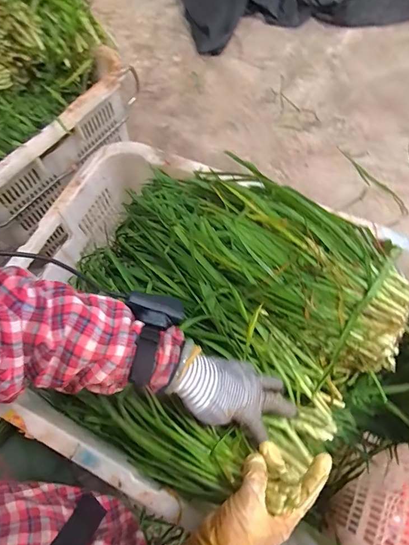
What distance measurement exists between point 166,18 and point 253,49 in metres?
0.364

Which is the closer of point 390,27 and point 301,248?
point 301,248

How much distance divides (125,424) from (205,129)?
982 mm

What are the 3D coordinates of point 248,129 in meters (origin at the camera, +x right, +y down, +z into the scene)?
(0.129, -0.422, 1.074)

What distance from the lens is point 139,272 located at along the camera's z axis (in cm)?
64.3

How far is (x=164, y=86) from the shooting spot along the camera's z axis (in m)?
1.302

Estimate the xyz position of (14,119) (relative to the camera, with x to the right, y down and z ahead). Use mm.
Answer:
(-357, -282, 650)

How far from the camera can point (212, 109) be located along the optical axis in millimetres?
1183

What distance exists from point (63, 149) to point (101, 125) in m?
0.119

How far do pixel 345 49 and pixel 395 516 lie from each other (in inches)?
54.75

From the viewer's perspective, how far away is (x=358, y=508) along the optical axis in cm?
57.0

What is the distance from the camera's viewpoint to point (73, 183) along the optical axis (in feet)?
1.936

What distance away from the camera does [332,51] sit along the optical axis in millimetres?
1284

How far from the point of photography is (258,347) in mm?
515

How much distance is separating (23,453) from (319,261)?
2.361ft

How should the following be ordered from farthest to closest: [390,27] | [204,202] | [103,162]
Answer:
[390,27] → [103,162] → [204,202]

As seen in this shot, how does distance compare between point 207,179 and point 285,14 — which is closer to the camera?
point 207,179

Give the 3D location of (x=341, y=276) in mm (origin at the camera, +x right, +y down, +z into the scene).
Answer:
(184, 8, 482)

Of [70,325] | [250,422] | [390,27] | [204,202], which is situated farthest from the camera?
[390,27]

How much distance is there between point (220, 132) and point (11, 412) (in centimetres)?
98.7

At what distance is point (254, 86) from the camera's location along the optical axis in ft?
4.230

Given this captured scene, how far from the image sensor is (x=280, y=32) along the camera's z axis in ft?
4.431

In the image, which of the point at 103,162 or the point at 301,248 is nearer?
the point at 301,248
